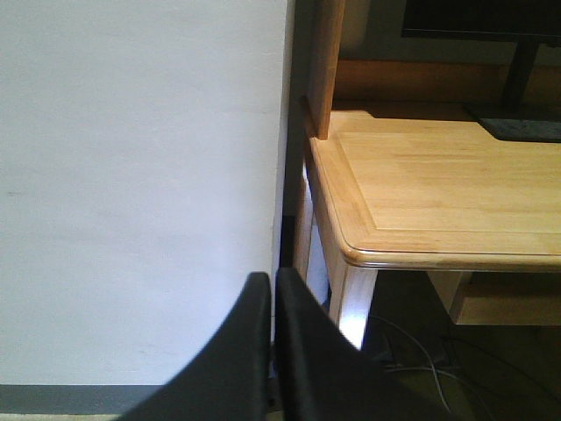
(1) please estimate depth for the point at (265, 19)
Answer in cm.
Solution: about 61.9 cm
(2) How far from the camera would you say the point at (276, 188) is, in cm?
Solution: about 76.4 cm
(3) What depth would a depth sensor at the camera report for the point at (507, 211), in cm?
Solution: about 54.5 cm
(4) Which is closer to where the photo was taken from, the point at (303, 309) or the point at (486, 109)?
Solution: the point at (303, 309)
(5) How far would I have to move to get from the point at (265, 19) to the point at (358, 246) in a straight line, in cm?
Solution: about 35.3 cm
